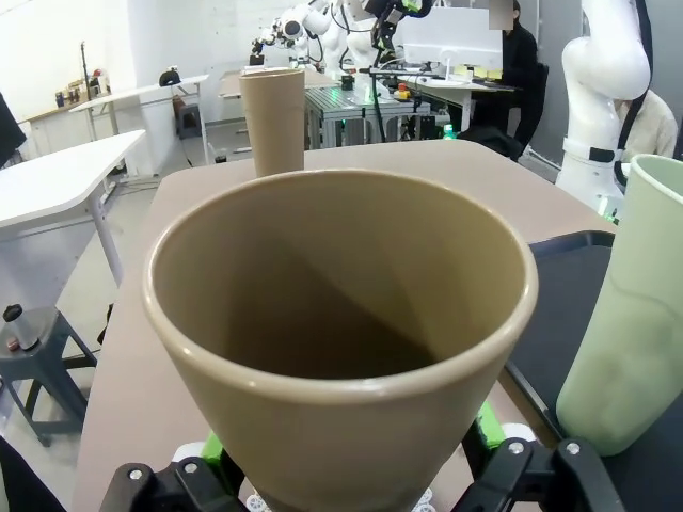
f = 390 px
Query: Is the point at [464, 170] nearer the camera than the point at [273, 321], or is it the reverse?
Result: point at [273, 321]
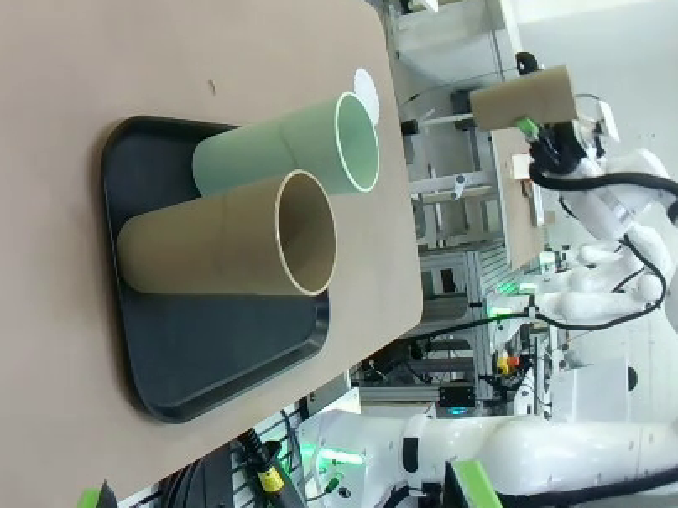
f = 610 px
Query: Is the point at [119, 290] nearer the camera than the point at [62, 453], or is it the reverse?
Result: point at [62, 453]
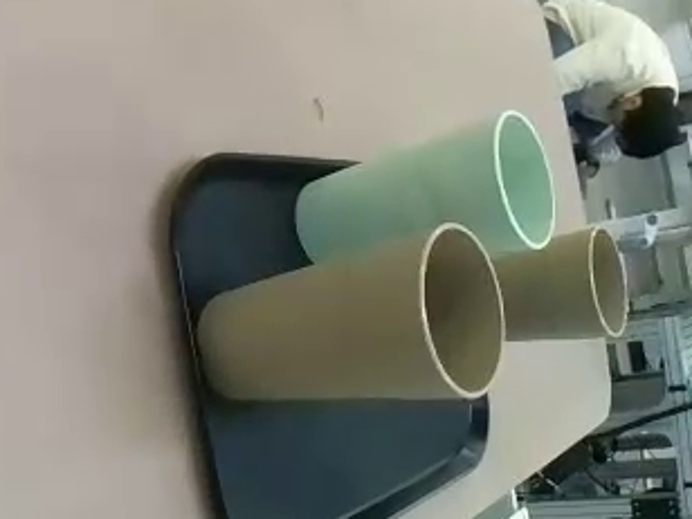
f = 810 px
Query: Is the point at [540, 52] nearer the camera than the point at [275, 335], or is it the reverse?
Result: point at [275, 335]
